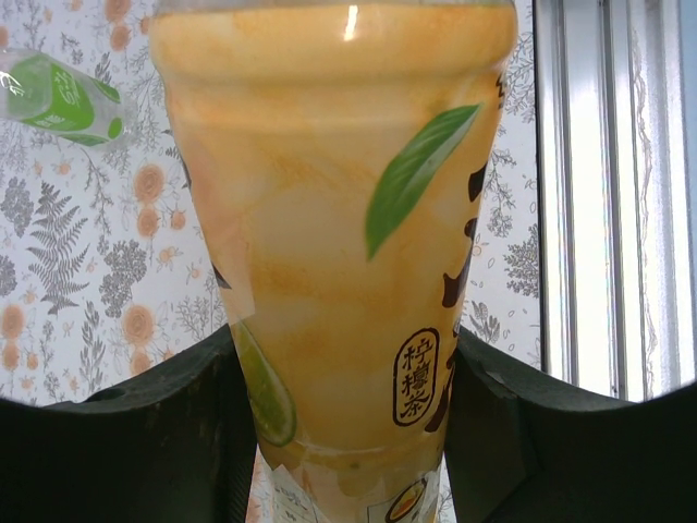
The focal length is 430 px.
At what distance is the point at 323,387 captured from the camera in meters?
0.08

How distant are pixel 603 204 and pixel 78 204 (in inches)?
20.31

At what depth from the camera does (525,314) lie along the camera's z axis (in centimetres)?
31.4

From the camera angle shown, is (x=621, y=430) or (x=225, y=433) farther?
(x=225, y=433)

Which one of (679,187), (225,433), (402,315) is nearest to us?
(402,315)

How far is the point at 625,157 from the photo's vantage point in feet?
0.98

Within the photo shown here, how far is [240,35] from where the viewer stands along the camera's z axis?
0.178 ft

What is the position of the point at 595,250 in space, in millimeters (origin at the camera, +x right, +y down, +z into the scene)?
(179, -9, 302)

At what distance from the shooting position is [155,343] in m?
0.43

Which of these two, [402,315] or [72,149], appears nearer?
[402,315]

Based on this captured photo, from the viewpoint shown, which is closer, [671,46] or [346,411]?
[346,411]

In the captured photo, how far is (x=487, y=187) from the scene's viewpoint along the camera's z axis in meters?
0.33

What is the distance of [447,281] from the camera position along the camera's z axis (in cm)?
7.5

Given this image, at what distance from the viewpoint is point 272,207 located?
0.06m

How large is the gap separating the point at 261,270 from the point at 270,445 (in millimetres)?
52

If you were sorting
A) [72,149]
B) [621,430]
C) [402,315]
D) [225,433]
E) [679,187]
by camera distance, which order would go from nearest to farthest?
1. [621,430]
2. [402,315]
3. [225,433]
4. [679,187]
5. [72,149]

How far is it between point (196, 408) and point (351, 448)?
0.03m

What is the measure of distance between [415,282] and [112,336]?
463 millimetres

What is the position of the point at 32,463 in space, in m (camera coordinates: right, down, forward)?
(-0.031, 0.020, 0.041)

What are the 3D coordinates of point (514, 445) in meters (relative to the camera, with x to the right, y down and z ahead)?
(0.029, 0.031, 0.072)

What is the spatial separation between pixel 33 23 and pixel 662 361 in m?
0.74

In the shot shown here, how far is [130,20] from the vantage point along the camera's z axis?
1.535 feet
